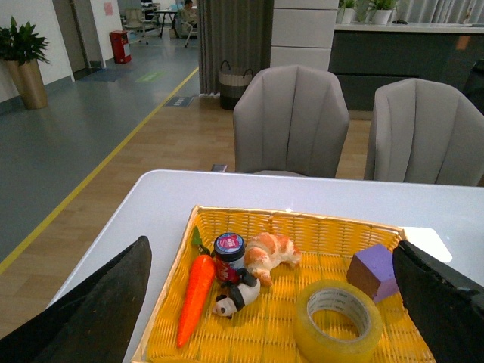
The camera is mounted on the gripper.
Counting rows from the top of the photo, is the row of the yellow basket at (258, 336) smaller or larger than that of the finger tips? The row number is larger for the yellow basket at (258, 336).
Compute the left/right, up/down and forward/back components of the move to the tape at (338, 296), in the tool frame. Measured from the fingertips in the gripper frame, the tape at (338, 296) lies 13 centimetres right, 29 centimetres down and 22 centimetres forward.
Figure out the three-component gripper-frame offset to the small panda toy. Left: 1 centimetre; down: 29 centimetres; forward: 23 centimetres.
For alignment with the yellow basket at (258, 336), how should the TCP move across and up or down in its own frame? Move the gripper 2 centimetres right and 33 centimetres down.
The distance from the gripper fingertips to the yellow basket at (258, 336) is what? Approximately 38 centimetres.
